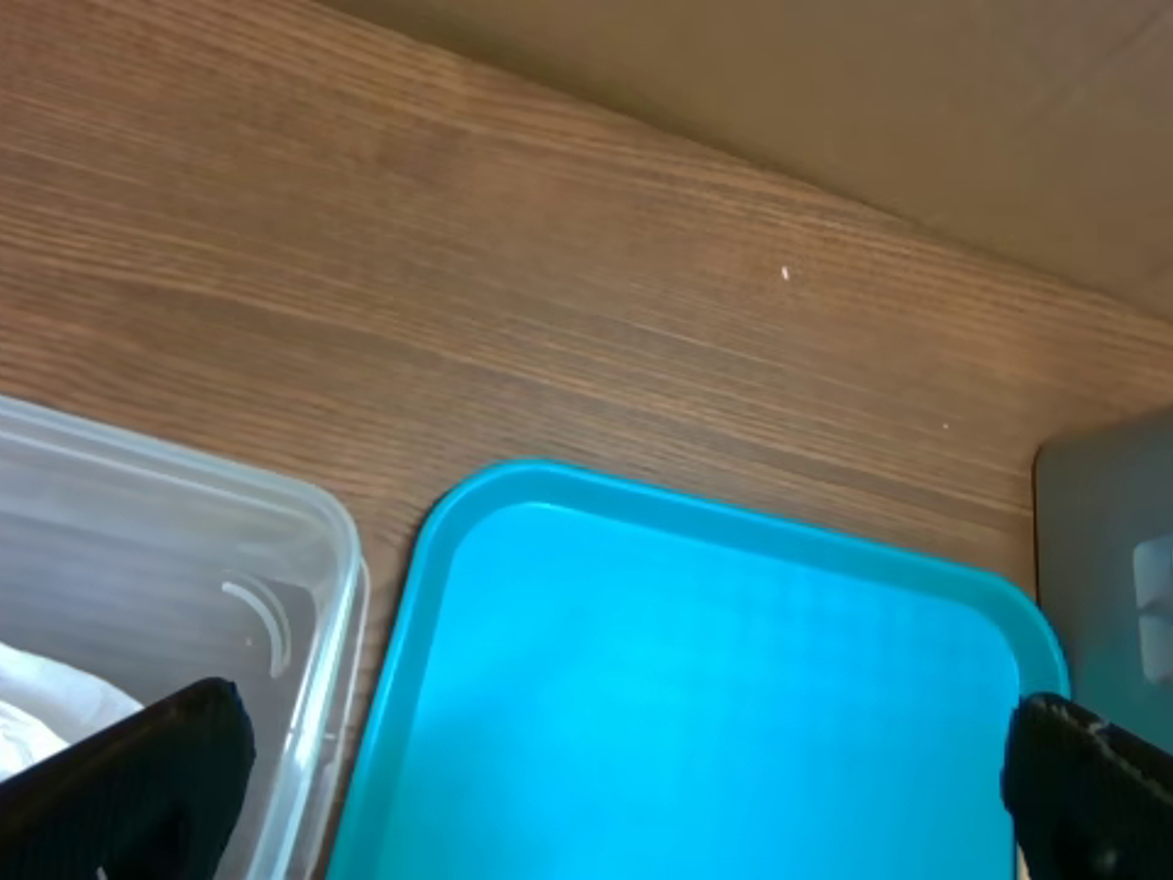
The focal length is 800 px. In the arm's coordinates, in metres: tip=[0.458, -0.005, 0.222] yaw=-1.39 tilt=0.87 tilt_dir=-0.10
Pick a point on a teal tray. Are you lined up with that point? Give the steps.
Teal tray: at (702, 685)
Where the gripper would land if lowered vertically: (439, 737)
Error right in the image ≈ 0.106 m
Error up in the image ≈ 0.021 m
Image right, in the arm's axes = (cos(yaw), sin(yaw)) = (cos(-1.39), sin(-1.39)) = (0.180, -0.984)
Image up, in the arm's axes = (-sin(yaw), cos(yaw)) = (0.984, 0.180)
Move = error right · image right + error up · image up = 0.106 · (0.180, -0.984) + 0.021 · (0.984, 0.180) = (0.040, -0.101) m
New position = tip + move = (0.458, -0.005) + (0.040, -0.101) = (0.498, -0.106) m
Length of the move = √(0.040² + (-0.101)²) = 0.109 m
Lined up (within 0.02 m)? 0.109 ≥ 0.02, so no
